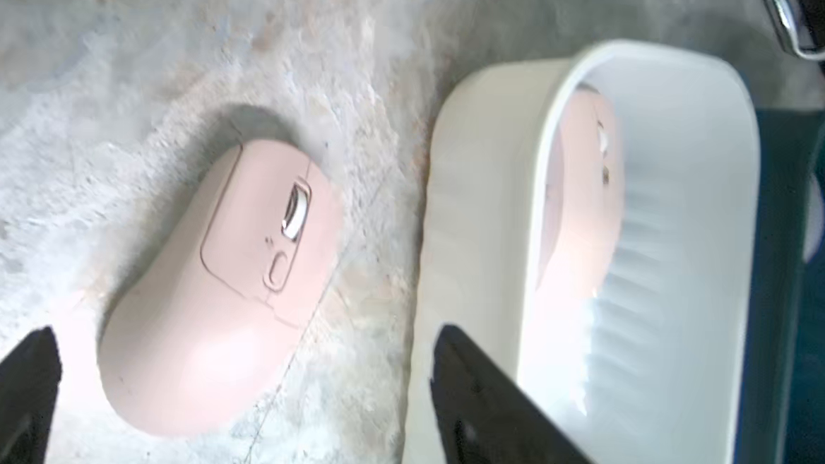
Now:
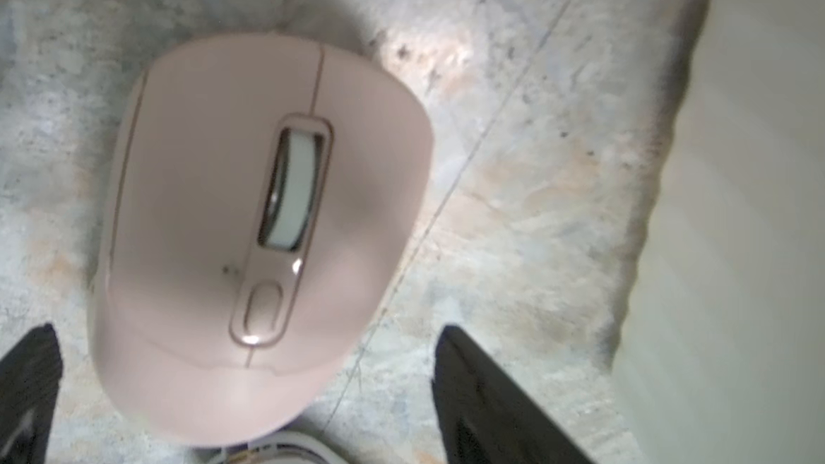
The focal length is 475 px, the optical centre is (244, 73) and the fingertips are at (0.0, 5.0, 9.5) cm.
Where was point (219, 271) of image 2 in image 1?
[263, 239]
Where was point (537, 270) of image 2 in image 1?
[362, 366]
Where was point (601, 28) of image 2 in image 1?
[392, 203]
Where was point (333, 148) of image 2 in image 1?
[310, 201]
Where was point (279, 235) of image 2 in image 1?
[289, 232]
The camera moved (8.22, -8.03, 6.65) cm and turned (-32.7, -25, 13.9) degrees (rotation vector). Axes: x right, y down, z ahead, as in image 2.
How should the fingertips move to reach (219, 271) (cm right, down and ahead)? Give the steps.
In image 1: (263, 239)
Lens distortion: small
Without the rotation = (263, 239) rotated by (32.7, 25, -13.9) degrees = (499, -78)
Disparity in y = -78 − 271 = -349 px
Pixels from centre = -78 − 73 = -151 px
Depth = (focal length × move down − pixels from centre × move ahead) / disparity = (475 × (-8.03) − (-151) × 6.65) / (-349) = (-3814.25 − (-1004.15)) / (-349) = -2810.1 / (-349) = 8.1 cm
Right of the camera ≈ -0.4 cm
Down from the camera ≈ 3.1 cm
Offset = (right, down, depth) − fingertips = (-0.4, 3.1, 8.1) − (0.0, 5.0, 9.5) = (-0.4, -1.9, -1.4) cm
If I closed now, would that point be between the fingertips? no
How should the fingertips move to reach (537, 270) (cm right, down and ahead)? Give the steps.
In image 1: (362, 366)
Lens distortion: small
Without the rotation = (362, 366) rotated by (32.7, 25, -13.9) degrees = (632, 27)
Disparity in y = 27 − 270 = -243 px
Pixels from centre = 27 − 73 = -46 px
Depth = (focal length × move down − pixels from centre × move ahead) / disparity = (475 × (-8.03) − (-46) × 6.65) / (-243) = (-3814.25 − (-305.9)) / (-243) = -3508.35 / (-243) = 14.4 cm
Right of the camera ≈ 8.9 cm
Down from the camera ≈ 5.6 cm
Offset = (right, down, depth) − fingertips = (8.9, 5.6, 14.4) − (0.0, 5.0, 9.5) = (8.9, 0.6, 4.9) cm
If I closed now, would that point be between the fingertips? no
